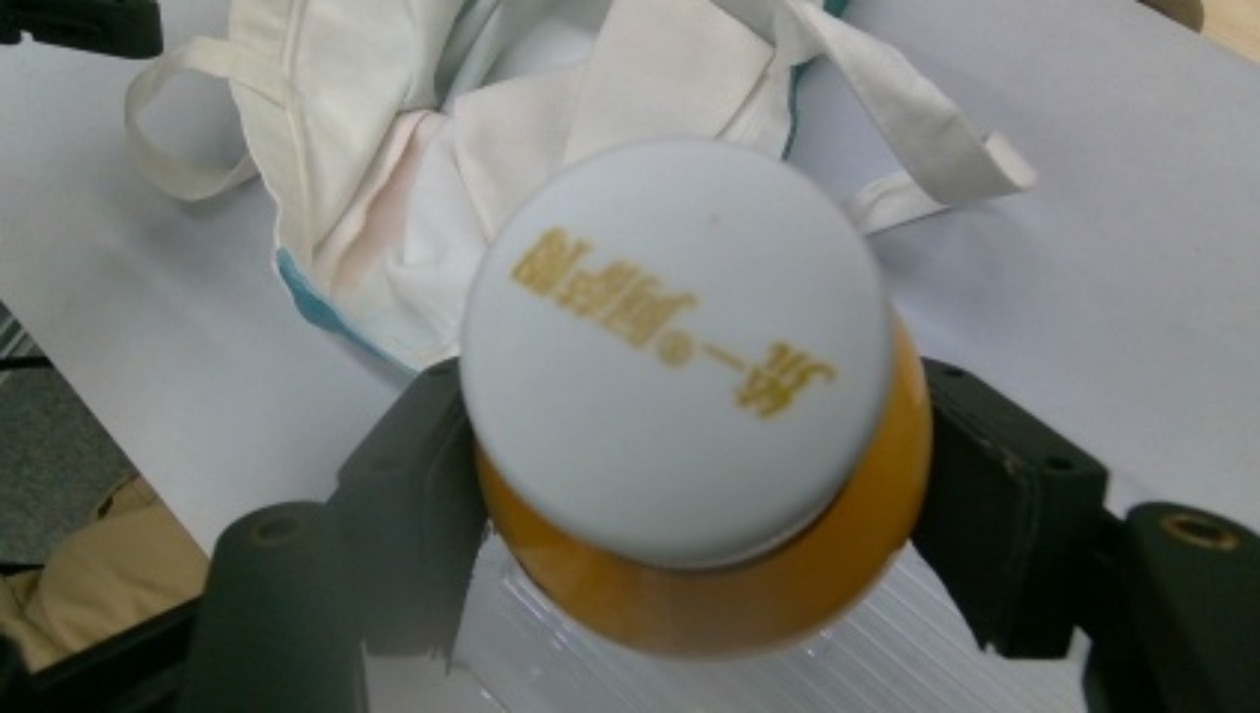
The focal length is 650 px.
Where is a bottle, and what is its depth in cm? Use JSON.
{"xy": [696, 393], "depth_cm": 5.8}
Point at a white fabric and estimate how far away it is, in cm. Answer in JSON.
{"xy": [372, 114], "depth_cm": 30.3}
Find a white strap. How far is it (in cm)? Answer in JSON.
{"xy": [215, 57], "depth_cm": 28.7}
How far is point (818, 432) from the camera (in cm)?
5.7
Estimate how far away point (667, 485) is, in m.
0.057
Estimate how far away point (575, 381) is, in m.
0.060
